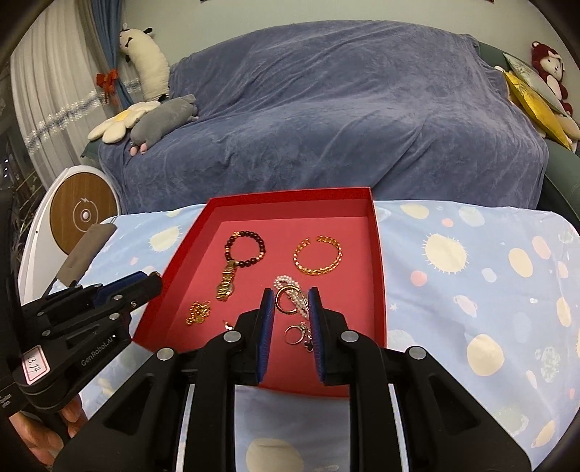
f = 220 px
which one closer to camera, the spot at pixel (140, 245) or the spot at pixel (380, 265)?
Options: the spot at pixel (380, 265) | the spot at pixel (140, 245)
the spot at pixel (380, 265)

Estimate how far from the lens the spot at pixel (464, 275) is.
Options: 205mm | 342mm
205mm

Is the spot at pixel (348, 313) less than 100mm from the camera?
Options: Yes | No
No

From where the camera is, is the spot at pixel (385, 158) the more distant one compared to the spot at pixel (298, 90)?
Options: No | Yes
No

Looking at this photo, what's the depth of the spot at pixel (303, 381)?
Options: 290mm | 171mm
171mm

how far the spot at pixel (298, 90) from the spot at pixel (380, 265)
Options: 997mm | 494mm | 2010mm
997mm

